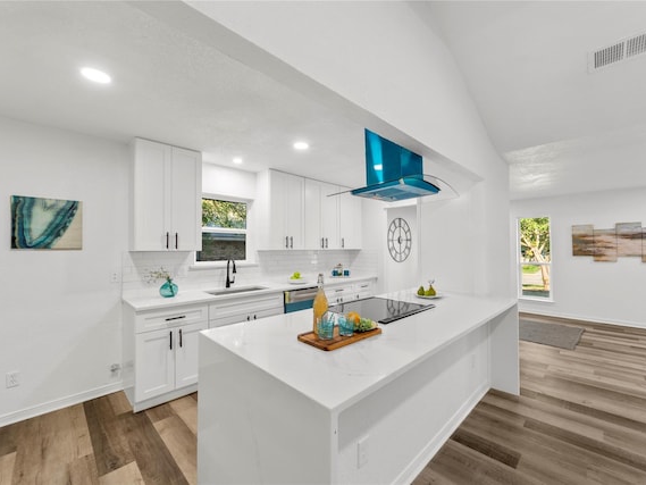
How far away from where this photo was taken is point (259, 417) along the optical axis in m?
1.22

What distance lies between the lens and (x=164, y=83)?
192 cm

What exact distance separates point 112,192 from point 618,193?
7.55 metres

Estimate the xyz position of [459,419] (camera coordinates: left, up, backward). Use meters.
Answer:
(-1.09, -1.41, -2.34)

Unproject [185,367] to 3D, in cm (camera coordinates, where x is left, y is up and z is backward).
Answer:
(131, -119, -280)

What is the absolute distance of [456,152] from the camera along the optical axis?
2183mm

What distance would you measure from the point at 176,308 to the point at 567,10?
3.63m

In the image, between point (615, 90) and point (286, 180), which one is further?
point (286, 180)

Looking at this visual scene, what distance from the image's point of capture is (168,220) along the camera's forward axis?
301cm

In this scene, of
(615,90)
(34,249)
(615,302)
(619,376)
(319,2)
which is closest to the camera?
(319,2)

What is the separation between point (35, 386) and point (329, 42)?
3.46 meters

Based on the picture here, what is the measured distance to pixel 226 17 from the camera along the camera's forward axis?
2.83 feet

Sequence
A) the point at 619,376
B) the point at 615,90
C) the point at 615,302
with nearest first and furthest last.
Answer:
the point at 615,90
the point at 619,376
the point at 615,302

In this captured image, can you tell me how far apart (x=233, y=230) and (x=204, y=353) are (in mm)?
2562

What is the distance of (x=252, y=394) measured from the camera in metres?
1.25

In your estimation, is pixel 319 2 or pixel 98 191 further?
pixel 98 191

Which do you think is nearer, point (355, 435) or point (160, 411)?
point (355, 435)

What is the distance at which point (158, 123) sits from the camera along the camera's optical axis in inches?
99.1

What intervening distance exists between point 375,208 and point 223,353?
4383 millimetres

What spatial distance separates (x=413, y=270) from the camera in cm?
519

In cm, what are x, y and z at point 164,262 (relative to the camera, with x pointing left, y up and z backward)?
(174, -22, -322)

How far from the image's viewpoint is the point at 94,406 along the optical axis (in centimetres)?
265

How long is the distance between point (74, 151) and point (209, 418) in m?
2.73
